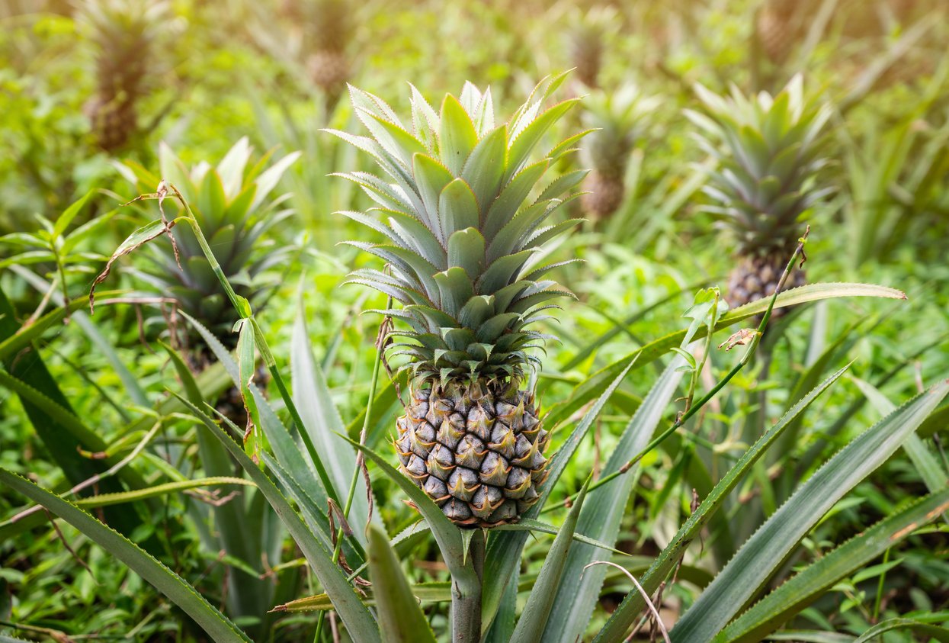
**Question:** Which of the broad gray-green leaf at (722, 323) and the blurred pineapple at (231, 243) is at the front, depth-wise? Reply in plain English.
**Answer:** The broad gray-green leaf is closer to the camera.

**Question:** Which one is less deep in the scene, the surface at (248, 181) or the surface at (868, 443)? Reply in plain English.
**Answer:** The surface at (868, 443) is nearer the lens.

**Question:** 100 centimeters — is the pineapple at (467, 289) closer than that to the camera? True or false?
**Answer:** True.

